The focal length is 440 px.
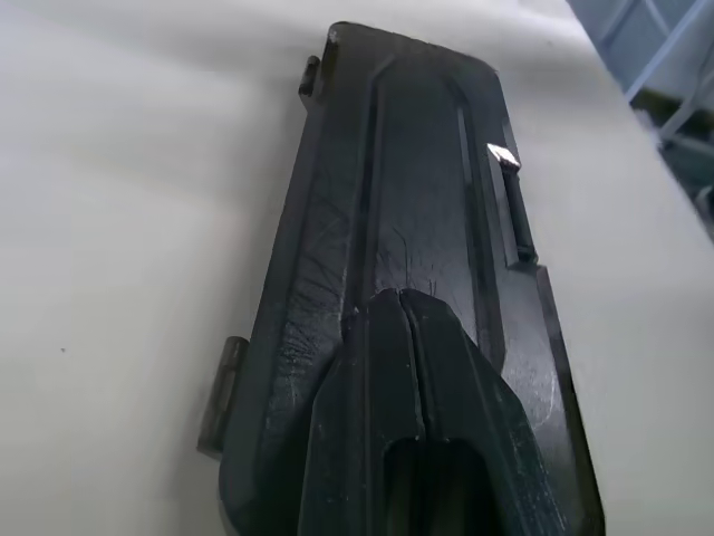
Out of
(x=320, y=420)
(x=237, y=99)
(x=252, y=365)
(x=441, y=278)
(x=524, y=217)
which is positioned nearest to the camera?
(x=320, y=420)

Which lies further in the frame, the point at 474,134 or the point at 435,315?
the point at 474,134

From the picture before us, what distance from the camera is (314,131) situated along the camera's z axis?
0.471ft

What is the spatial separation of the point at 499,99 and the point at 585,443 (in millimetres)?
141

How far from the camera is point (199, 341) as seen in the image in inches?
4.31

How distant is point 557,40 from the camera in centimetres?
29.3

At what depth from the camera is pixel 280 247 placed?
0.366 ft

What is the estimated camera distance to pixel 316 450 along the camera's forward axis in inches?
2.32

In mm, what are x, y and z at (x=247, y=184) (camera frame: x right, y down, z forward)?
(-36, -30, 147)

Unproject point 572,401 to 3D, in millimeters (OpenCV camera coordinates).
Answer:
(52, 31, 105)

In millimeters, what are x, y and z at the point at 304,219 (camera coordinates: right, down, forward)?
(-14, -14, 115)

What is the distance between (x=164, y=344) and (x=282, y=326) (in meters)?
0.04

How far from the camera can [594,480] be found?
9.7cm

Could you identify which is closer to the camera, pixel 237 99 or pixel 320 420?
pixel 320 420

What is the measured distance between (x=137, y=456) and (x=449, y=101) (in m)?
0.16

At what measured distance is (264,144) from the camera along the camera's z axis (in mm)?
162

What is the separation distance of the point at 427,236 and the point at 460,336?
5.5 centimetres

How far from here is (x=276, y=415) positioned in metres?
0.08

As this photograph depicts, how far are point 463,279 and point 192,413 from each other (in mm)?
74

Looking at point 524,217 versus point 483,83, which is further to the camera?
point 483,83

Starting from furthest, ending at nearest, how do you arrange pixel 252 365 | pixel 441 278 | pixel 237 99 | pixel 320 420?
pixel 237 99
pixel 441 278
pixel 252 365
pixel 320 420

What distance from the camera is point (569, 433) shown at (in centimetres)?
9.9

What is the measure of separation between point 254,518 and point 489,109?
0.16 m
